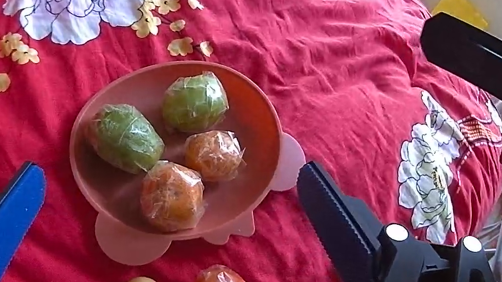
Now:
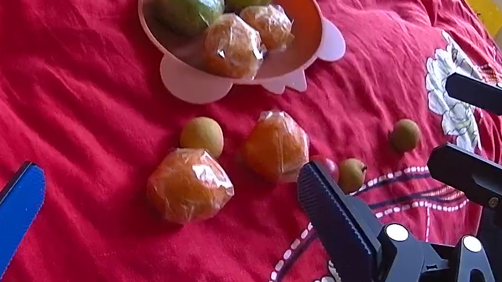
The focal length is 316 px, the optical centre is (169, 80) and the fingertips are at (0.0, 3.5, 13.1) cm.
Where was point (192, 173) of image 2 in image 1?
out of view
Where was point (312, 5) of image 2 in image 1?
[269, 114]
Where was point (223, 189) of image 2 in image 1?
out of view
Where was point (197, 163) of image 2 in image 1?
out of view
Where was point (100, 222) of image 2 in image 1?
out of view
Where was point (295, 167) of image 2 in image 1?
out of view
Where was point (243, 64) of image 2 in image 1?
[181, 223]
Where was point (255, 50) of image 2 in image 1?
[195, 206]
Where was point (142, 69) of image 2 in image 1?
[78, 227]
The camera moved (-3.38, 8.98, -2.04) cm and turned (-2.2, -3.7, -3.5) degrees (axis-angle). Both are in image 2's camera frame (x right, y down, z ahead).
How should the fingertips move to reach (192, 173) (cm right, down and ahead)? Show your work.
Match in image 1: out of view, so can't triangulate
Depth by eye ≈ 14.3 cm
Right of the camera = (x − centre x) × depth ÷ focal length = (192 − 169) × 14.3 ÷ 316 = 1.0 cm
Down from the camera = (y − centre y) × depth ÷ focal length = (173 − 80) × 14.3 ÷ 316 = 4.2 cm
From the fingertips = (right, down, depth) − fingertips = (1.0, 4.2, 14.3) − (0.0, 3.5, 13.1) = (1.0, 0.7, 1.2) cm
Between the fingers? maybe
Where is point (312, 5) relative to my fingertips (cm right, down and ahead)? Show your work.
Match in image 1: (269, 114)
Lens distortion: too large to triangulate
Depth by eye ≈ 25.3 cm
Right of the camera ≈ 12.6 cm
Down from the camera ≈ -6.6 cm
From the fingertips = (right, down, depth) − fingertips = (12.6, -6.6, 25.3) − (0.0, 3.5, 13.1) = (12.6, -10.1, 12.2) cm
Between the fingers? no
